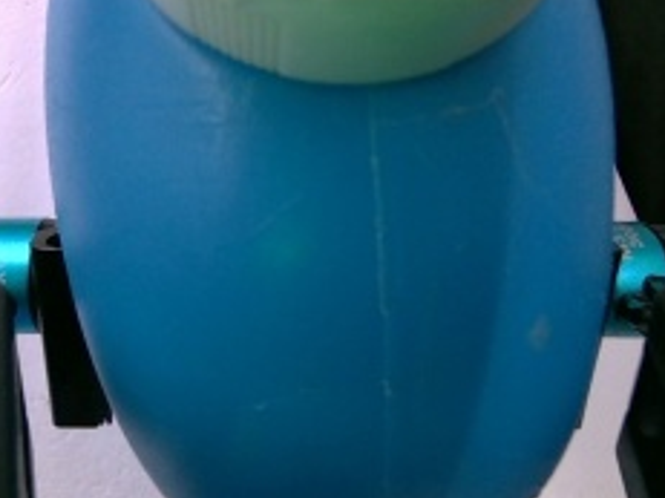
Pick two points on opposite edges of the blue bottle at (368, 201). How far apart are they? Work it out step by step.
Real size ≈ 6.4 cm
Opposite edges: (59, 201), (608, 201)
Size in pixels = 608 - 59 = 549 px
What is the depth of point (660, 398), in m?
0.074
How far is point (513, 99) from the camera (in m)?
0.065
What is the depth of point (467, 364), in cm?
6.8
